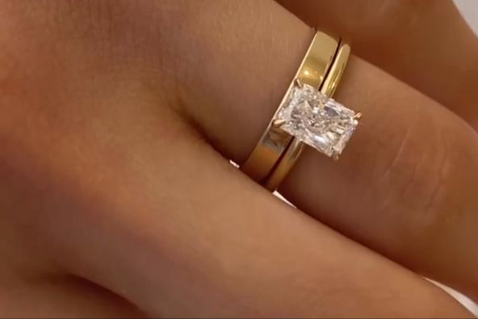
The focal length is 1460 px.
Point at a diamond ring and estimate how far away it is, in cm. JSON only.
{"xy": [306, 115], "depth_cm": 15.8}
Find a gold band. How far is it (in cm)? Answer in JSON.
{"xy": [303, 76], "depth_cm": 16.2}
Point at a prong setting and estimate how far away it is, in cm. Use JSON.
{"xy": [316, 120], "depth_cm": 15.8}
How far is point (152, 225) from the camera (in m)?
0.157
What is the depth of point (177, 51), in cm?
16.3
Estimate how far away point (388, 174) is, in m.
0.165
